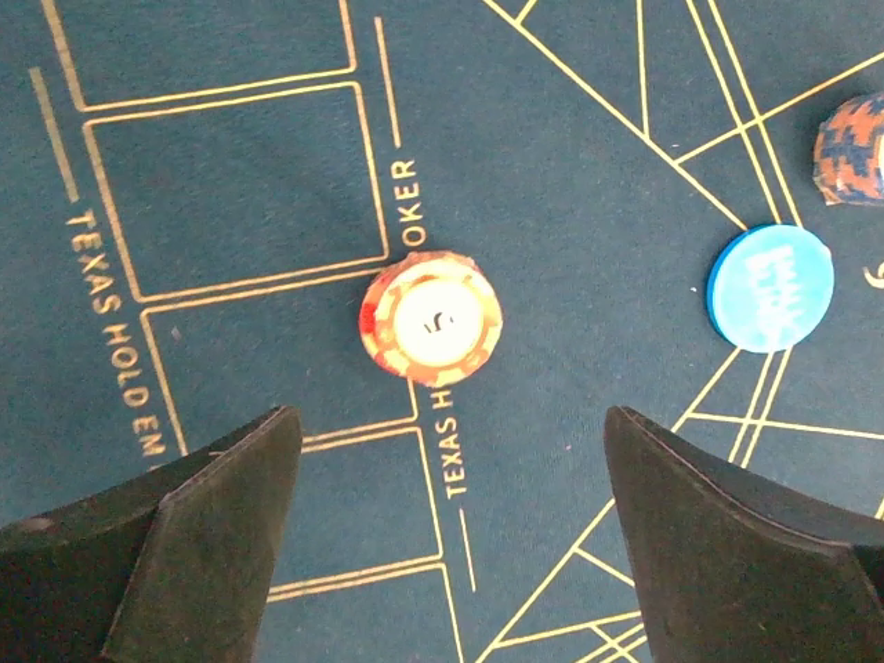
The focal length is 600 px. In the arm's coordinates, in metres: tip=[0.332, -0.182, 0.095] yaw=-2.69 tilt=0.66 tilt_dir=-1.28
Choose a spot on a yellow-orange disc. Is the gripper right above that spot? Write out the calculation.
Yellow-orange disc: at (430, 311)
Going straight down, the gripper lands at: (439, 365)
Error right in the image ≈ -0.003 m
Error up in the image ≈ 0.018 m
Image right, in the arm's axes = (cos(yaw), sin(yaw)) = (cos(-2.69), sin(-2.69)) = (-0.900, -0.436)
Image up, in the arm's axes = (-sin(yaw), cos(yaw)) = (0.436, -0.900)
Move = error right × image right + error up × image up = -0.003 × (-0.900, -0.436) + 0.018 × (0.436, -0.900) = (0.011, -0.015) m
Goal = tip + move = (0.332, -0.182) + (0.011, -0.015) = (0.343, -0.197) m
Distance to move = √(0.011² + (-0.015)²) = 0.019 m
Lined up (within 0.02 m)? 0.019 < 0.02, so yes
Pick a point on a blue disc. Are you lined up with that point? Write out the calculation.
Blue disc: at (772, 276)
Going straight down, the gripper lands at: (439, 365)
Error right in the image ≈ 0.130 m
Error up in the image ≈ 0.025 m
Image right, in the arm's axes = (cos(yaw), sin(yaw)) = (cos(-2.69), sin(-2.69)) = (-0.900, -0.436)
Image up, in the arm's axes = (-sin(yaw), cos(yaw)) = (0.436, -0.900)
Move = error right × image right + error up × image up = 0.130 × (-0.900, -0.436) + 0.025 × (0.436, -0.900) = (-0.106, -0.079) m
Goal = tip + move = (0.332, -0.182) + (-0.106, -0.079) = (0.226, -0.261) m
Distance to move = √((-0.106)² + (-0.079)²) = 0.132 m
Lined up (within 0.02 m)? 0.132 ≥ 0.02, so no
